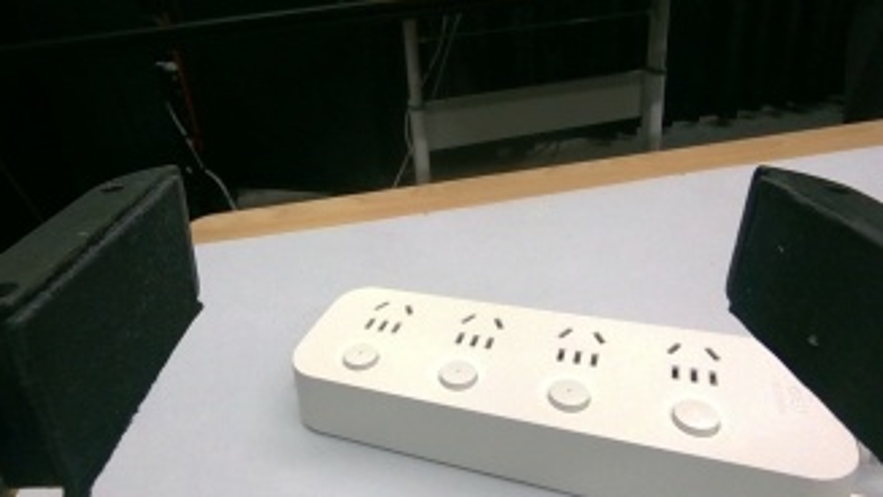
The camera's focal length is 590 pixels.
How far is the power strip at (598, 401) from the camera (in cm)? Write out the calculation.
Actual span ~ 20.5 cm
Opposite edges: (308, 333), (857, 462)
Span in the image = sqrt((857 - 308)**2 + (462 - 333)**2) = 564 px
Distance from the camera = focal length * actual span / span in the image = 590 * 20.5 / 564 = 21.4 cm
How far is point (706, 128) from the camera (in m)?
2.654
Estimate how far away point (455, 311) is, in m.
0.270
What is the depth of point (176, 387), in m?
0.290
